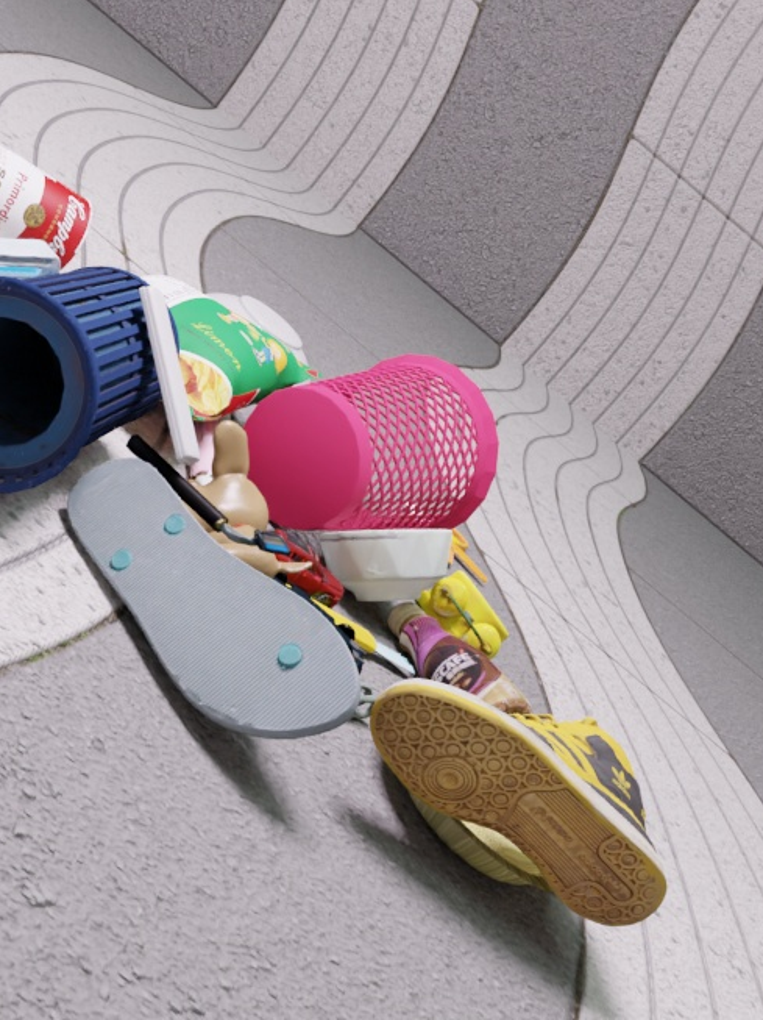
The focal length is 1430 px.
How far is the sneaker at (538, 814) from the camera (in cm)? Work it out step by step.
Opposite edges: (382, 692), (665, 893)
Physical size parallel to the image plane ≈ 23.6 cm
Size in pixels = √((665 - 382)² + (893 - 692)²) = 347 px
Depth = focal length × physical size / size in pixels = 1430 × 23.6 / 347 = 97.3 cm
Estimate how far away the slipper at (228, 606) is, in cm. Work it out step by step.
Opposite edges: (69, 494), (339, 726)
Physical size parallel to the image plane ≈ 23.6 cm
Size in pixels = √((339 - 69)² + (726 - 494)²) = 356 px
Depth = focal length × physical size / size in pixels = 1430 × 23.6 / 356 = 94.8 cm
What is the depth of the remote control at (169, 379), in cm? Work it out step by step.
Opposite edges: (151, 285), (192, 474)
Physical size parallel to the image plane ≈ 13.8 cm
Size in pixels = √((192 - 151)² + (474 - 285)²) = 193 px
Depth = focal length × physical size / size in pixels = 1430 × 13.8 / 193 = 102.2 cm
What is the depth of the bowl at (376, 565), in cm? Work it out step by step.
Opposite edges: (323, 558), (452, 555)
Physical size parallel to the image plane ≈ 11.3 cm
Size in pixels = √((452 - 323)² + (558 - 555)²) = 129 px
Depth = focal length × physical size / size in pixels = 1430 × 11.3 / 129 = 125.3 cm
